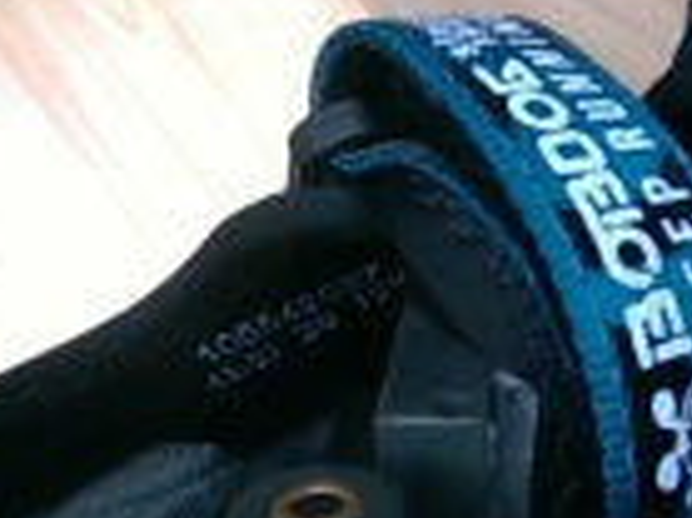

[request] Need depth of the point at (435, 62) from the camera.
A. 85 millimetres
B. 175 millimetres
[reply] A
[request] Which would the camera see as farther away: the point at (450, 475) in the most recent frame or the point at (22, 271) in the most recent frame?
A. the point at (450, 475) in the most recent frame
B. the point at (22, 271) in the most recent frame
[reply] B
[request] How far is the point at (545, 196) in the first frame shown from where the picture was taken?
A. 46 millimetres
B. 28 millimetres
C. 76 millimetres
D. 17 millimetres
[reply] C
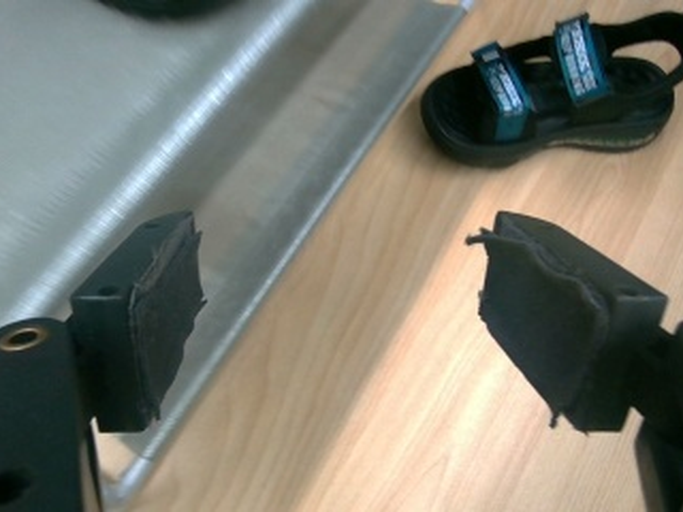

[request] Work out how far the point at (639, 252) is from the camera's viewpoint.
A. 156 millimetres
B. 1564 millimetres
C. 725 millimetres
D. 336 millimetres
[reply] D
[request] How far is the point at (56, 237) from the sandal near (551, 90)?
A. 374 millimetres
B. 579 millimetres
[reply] A
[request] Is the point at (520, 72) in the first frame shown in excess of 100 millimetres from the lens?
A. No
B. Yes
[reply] A
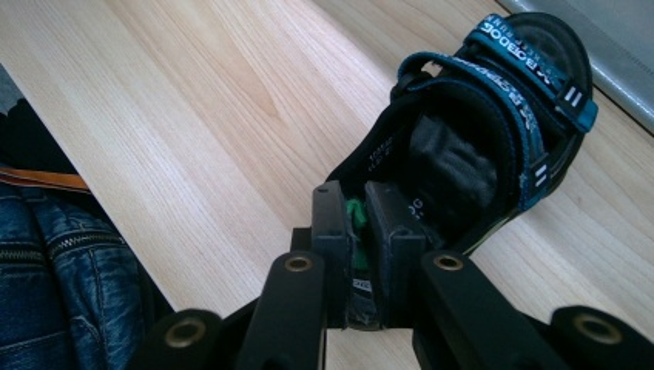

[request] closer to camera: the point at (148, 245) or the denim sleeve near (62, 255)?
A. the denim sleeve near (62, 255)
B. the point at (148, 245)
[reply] B
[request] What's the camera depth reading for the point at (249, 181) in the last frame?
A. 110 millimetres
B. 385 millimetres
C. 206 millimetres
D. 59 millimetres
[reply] C
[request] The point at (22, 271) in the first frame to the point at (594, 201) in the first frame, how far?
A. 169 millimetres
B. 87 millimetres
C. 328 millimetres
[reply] C
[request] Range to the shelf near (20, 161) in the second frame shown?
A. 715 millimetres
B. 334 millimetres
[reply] B
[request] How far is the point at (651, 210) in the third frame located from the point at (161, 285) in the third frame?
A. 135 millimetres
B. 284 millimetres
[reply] B
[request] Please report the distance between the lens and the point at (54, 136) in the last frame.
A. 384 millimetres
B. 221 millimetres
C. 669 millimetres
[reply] B
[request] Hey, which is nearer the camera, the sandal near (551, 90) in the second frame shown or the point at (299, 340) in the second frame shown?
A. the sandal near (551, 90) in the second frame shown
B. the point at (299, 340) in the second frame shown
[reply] B
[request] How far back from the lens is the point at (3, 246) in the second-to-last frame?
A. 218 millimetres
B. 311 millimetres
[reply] B
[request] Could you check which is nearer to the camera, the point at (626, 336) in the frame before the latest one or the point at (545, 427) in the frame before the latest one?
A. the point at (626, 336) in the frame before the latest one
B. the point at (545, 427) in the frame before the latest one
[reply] A
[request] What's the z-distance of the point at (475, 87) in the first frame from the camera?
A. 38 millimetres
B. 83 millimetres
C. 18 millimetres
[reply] B
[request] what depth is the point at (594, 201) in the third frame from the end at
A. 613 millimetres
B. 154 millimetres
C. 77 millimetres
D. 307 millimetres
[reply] C
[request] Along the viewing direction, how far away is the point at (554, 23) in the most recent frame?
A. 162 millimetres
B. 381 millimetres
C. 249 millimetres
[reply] A
